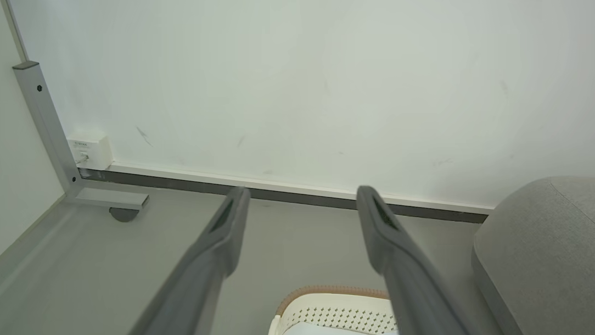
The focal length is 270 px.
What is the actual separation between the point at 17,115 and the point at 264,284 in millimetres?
602

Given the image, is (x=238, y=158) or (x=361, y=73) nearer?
(x=361, y=73)

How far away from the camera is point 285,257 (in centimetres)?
67.8

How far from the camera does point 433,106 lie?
26.77 inches

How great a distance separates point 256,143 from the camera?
741mm

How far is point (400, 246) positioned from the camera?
77mm

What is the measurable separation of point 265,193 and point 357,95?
1.288 ft

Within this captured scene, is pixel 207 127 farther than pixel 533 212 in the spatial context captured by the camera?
Yes

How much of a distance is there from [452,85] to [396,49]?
0.567 feet

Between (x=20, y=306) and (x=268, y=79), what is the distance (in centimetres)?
69.7

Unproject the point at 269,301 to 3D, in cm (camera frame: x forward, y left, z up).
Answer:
(57.7, 6.0, -29.3)

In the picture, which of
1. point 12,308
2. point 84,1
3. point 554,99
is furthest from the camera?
point 554,99

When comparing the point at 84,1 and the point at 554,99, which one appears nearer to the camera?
the point at 84,1

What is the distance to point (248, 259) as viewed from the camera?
25.88 inches

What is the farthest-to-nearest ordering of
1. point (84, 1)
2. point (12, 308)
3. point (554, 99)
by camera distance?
point (554, 99) → point (84, 1) → point (12, 308)

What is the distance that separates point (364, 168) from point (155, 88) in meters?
0.59

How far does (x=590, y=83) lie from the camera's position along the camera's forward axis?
635 mm

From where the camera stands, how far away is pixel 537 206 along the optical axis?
505 mm

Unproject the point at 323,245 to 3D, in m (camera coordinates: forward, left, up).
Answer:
(0.725, -0.071, -0.212)

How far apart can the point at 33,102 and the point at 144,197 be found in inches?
11.61

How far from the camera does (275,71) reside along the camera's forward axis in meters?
0.64

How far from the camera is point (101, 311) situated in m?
0.51

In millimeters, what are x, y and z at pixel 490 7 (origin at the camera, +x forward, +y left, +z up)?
(559, -411, 340)
